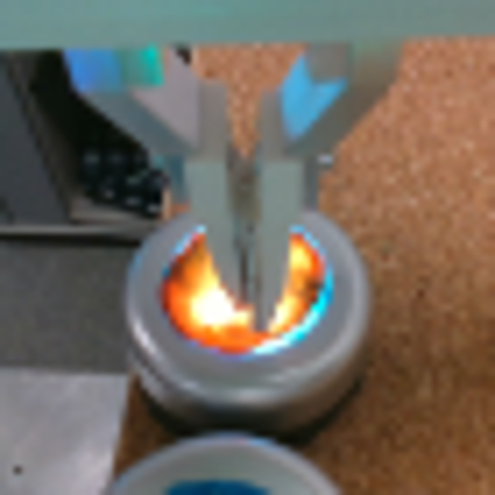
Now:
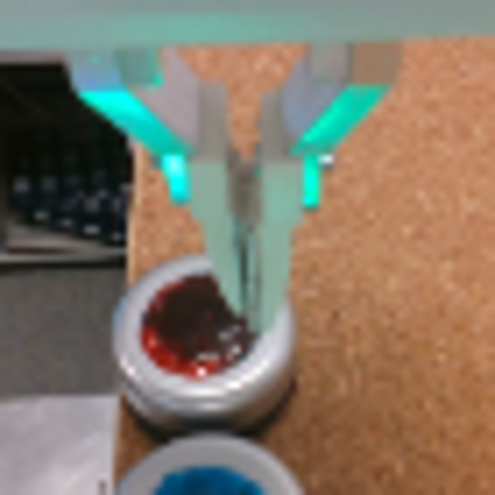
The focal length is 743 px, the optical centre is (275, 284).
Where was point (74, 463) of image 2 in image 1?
[105, 446]
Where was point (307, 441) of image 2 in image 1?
[372, 458]
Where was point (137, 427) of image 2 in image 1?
[152, 416]
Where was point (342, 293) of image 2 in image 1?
[432, 266]
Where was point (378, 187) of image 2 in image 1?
[489, 139]
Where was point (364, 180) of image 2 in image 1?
[471, 129]
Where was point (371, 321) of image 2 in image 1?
[469, 307]
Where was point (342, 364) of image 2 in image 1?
[427, 359]
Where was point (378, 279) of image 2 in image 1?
[482, 254]
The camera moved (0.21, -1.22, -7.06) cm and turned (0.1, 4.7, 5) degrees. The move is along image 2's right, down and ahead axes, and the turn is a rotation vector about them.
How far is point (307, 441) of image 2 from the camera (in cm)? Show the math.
In image 1: (372, 458)
Lens distortion: small
Without the rotation = (372, 458) rotated by (-0.1, -4.7, -5) degrees = (325, 452)
Shift in x = 325 − 307 = 18 px
Pixels from centre = 325 − 275 = 50 px
Depth = (focal length × move right − pixels from centre × move ahead) ÷ shift = (743 × 0.21 − 50 × (-7.06)) ÷ 18 = (156.03 − (-353)) ÷ 18 = 509.03 ÷ 18 = 28.3 cm
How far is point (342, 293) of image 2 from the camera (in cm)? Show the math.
In image 1: (432, 266)
Lens distortion: small
Without the rotation = (432, 266) rotated by (-0.1, -4.7, -5) degrees = (367, 257)
Shift in y = 257 − 293 = -36 px
Pixels from centre = 257 − 284 = -27 px
Depth = (focal length × move down − pixels from centre × move ahead) ÷ shift = (743 × (-1.22) − (-27) × (-7.06)) ÷ (-36) = (-906.46 − 190.62) ÷ (-36) = -1097.08 ÷ (-36) = 30.5 cm
